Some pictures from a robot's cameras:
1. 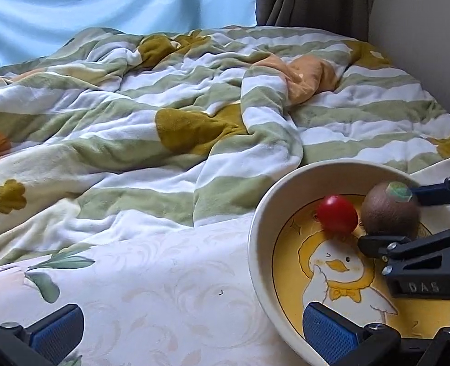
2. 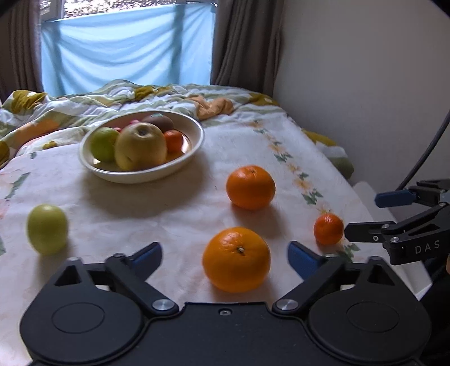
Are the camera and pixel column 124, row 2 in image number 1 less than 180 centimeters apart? yes
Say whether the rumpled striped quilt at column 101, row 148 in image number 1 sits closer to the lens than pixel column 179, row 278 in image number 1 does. no
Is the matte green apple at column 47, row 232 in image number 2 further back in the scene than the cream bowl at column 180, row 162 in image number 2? no
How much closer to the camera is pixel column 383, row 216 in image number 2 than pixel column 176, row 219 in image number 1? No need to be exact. 27 centimeters
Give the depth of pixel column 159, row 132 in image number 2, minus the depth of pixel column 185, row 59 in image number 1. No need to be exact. -65 centimeters
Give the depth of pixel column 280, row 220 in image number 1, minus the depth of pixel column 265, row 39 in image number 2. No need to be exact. -82 centimeters
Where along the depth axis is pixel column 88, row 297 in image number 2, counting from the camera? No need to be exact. 6 centimeters
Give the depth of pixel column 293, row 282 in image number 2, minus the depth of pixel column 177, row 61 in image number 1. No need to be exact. -71 centimeters
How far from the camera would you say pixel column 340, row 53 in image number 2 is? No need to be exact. 66 centimeters
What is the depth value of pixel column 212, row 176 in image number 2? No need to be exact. 28 centimeters
